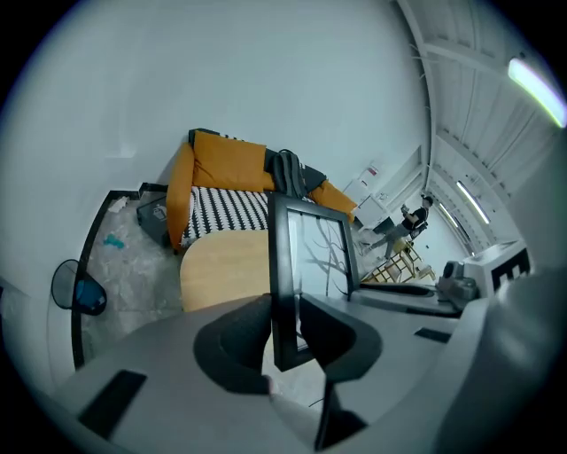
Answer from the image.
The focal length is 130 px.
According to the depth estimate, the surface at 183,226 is 52.7 cm from the camera.
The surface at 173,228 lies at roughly 50.1 cm from the camera.
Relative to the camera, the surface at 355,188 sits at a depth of 197.9 cm.
